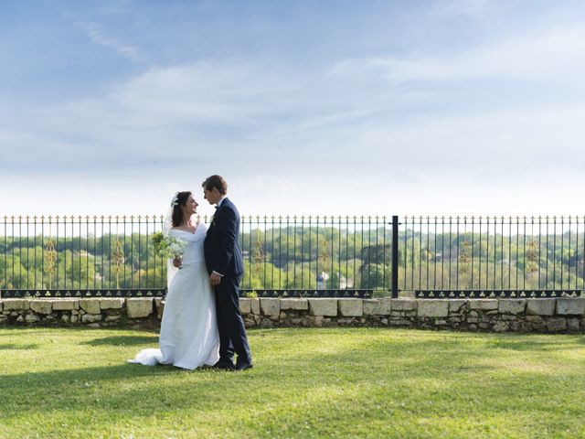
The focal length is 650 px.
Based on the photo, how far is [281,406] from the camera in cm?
592

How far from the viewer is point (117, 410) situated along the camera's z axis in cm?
582

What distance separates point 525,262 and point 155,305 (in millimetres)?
7467

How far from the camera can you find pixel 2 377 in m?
7.54

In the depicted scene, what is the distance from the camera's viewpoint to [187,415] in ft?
18.4

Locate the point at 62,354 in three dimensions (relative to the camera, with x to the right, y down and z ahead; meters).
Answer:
(-3.27, 1.92, 9.20)

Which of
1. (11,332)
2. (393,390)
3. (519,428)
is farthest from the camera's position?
(11,332)

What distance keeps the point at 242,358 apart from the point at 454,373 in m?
2.51

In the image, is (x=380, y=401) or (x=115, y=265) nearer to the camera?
(x=380, y=401)

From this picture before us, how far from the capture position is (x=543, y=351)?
9.80m

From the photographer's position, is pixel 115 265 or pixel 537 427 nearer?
pixel 537 427

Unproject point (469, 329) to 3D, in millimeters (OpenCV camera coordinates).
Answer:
(3500, 2180, 12797)

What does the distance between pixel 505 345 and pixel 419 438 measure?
5844 millimetres

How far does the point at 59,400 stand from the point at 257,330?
5885 millimetres

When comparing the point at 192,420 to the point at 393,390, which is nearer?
the point at 192,420

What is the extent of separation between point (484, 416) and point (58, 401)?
156 inches

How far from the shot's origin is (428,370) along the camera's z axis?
7812 millimetres

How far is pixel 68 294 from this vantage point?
507 inches

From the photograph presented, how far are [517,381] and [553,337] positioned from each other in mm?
5258

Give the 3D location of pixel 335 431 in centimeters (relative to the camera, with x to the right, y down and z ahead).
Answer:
(35, 172, 525)

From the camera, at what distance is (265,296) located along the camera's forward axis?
41.5 ft

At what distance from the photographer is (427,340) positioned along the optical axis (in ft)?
35.2

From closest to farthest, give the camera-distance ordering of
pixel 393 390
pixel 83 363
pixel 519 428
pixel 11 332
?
pixel 519 428, pixel 393 390, pixel 83 363, pixel 11 332
